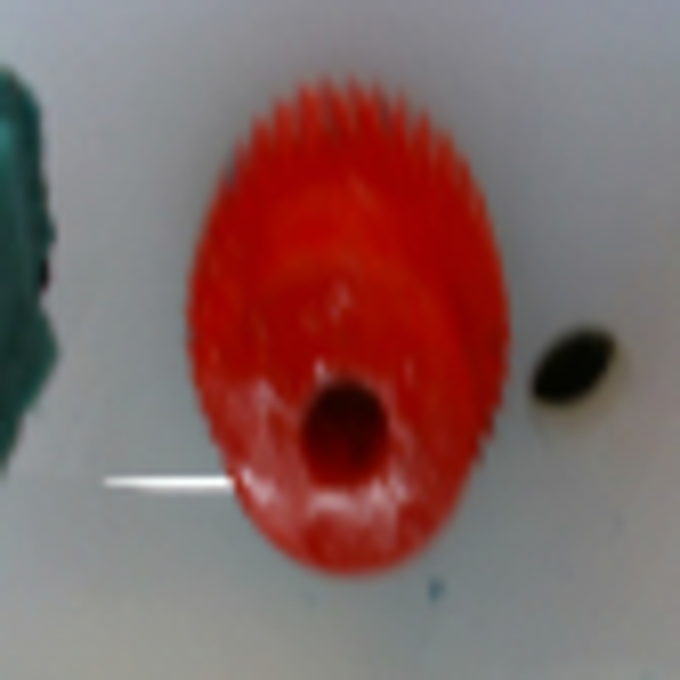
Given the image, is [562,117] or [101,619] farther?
[101,619]

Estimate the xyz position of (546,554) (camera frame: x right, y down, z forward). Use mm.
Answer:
(137, 145, 388)

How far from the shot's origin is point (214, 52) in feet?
1.02

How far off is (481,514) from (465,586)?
62mm

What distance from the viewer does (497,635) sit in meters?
0.41

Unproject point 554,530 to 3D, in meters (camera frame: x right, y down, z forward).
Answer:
(0.139, 0.126, 0.382)

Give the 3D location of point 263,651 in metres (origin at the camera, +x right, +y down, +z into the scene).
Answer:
(-0.060, 0.233, 0.425)

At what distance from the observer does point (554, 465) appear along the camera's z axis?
369 millimetres

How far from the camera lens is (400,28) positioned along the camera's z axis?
30.6 cm

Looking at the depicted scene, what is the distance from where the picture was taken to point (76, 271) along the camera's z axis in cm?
34.9

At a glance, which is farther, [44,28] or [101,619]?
[101,619]

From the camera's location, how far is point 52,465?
388 millimetres

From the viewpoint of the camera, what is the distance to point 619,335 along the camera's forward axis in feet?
1.14

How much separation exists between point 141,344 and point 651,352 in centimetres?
31.1

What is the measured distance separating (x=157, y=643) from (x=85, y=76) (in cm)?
40.0

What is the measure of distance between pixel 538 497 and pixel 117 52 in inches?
14.55

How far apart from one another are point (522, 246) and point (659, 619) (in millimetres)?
297

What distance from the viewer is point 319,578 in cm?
39.6

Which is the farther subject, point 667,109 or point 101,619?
point 101,619

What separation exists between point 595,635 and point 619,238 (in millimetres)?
288

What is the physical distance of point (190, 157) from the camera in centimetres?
32.8
